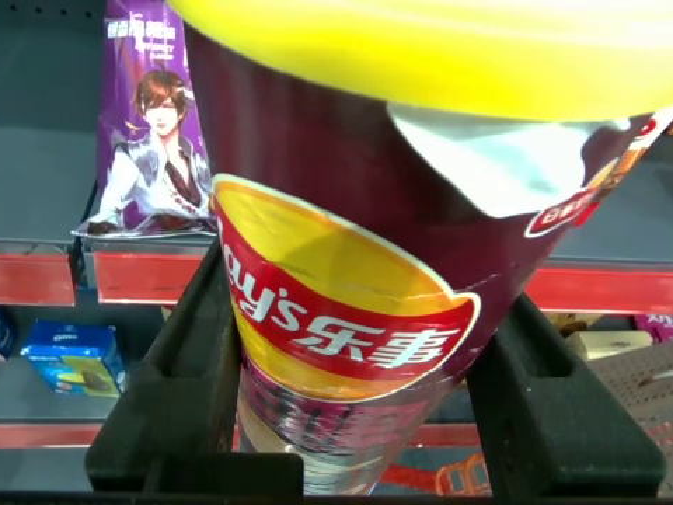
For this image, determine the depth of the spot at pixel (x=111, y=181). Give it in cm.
Around 29.9 centimeters.
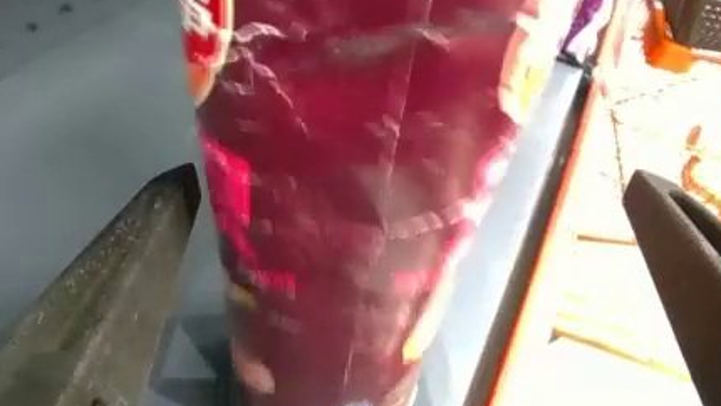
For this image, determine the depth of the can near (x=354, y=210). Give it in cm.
Around 8.7 centimeters.
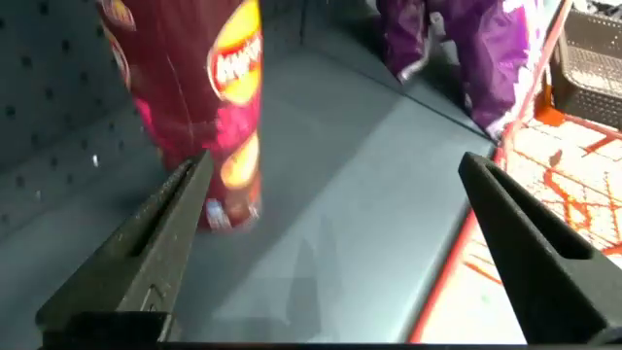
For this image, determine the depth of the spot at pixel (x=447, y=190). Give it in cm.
Around 31.8 centimeters.
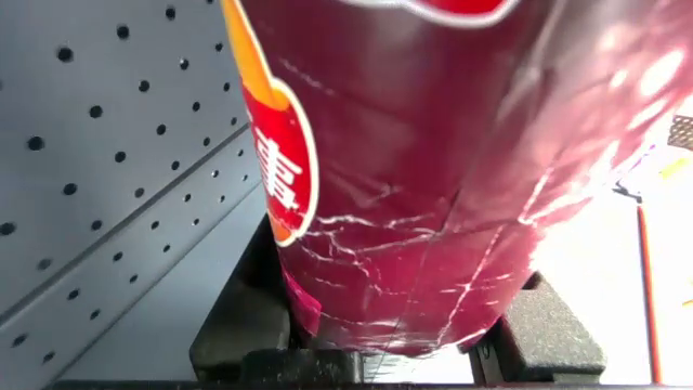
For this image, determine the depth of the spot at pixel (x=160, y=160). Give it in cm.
Around 18.2 centimeters.
